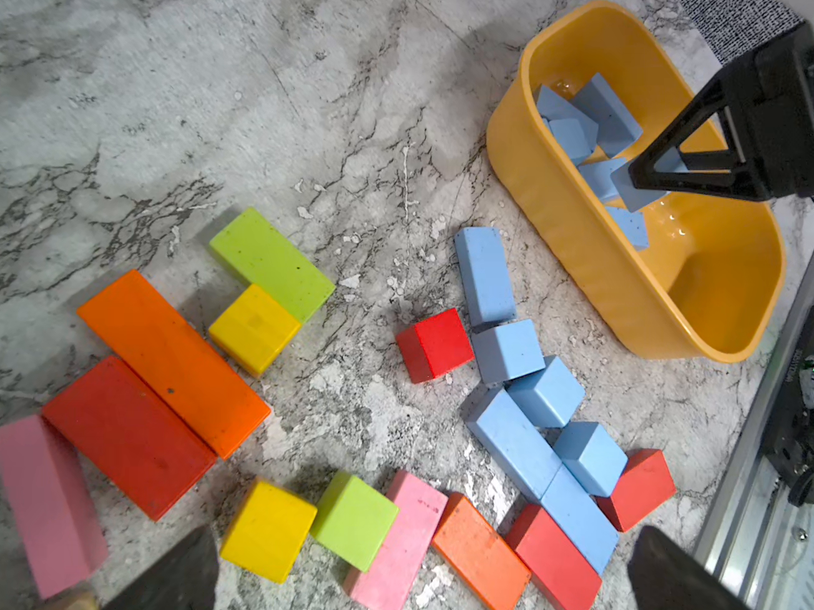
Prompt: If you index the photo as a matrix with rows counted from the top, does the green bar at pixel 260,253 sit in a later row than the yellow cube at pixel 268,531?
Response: No

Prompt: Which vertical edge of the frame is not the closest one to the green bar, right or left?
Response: Right

